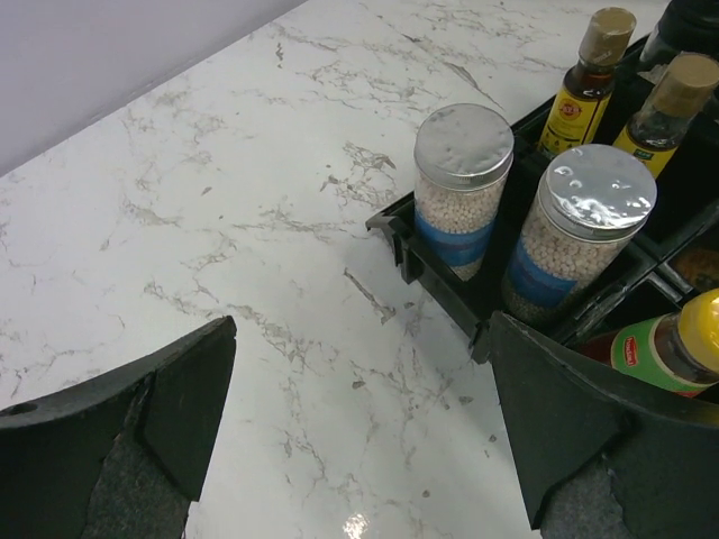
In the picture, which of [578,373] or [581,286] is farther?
[581,286]

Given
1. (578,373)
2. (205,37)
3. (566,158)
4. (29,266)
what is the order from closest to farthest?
(578,373), (566,158), (29,266), (205,37)

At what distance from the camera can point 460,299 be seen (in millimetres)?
294

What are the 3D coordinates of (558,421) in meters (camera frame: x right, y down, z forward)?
(0.042, 0.033, 0.095)

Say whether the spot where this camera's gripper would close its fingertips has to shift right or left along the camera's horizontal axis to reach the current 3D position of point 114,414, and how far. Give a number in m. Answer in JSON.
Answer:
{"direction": "left", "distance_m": 0.044}

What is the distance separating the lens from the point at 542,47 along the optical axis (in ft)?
1.629

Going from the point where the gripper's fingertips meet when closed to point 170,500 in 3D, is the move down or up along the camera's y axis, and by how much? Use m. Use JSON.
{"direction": "down", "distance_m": 0.034}

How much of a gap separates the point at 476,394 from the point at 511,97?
317mm

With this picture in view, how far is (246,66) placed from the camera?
519 millimetres

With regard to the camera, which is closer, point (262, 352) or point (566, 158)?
point (566, 158)

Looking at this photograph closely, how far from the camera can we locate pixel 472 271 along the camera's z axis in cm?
36.3

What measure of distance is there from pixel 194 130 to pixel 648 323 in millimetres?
461

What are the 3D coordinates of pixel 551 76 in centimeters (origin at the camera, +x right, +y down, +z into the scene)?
(20.2, -21.2, 47.7)

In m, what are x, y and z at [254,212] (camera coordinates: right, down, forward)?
(-0.109, -0.057, 0.432)

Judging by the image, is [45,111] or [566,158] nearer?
[566,158]

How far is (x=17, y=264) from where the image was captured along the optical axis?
0.427 m

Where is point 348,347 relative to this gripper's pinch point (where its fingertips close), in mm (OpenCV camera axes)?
(-13, 45, 220)

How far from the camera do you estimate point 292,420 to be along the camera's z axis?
34.8 centimetres

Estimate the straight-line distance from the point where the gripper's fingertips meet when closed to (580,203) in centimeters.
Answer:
15.1

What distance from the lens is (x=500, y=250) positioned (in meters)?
0.393

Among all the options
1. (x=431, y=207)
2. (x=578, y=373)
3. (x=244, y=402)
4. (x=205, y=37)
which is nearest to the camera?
(x=578, y=373)

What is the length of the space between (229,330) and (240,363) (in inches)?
9.46

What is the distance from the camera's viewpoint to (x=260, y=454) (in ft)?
1.112

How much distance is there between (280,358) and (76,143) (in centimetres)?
35.3

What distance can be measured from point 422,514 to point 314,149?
34.8 centimetres

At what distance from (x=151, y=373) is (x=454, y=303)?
256 millimetres

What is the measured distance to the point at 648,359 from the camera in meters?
0.196
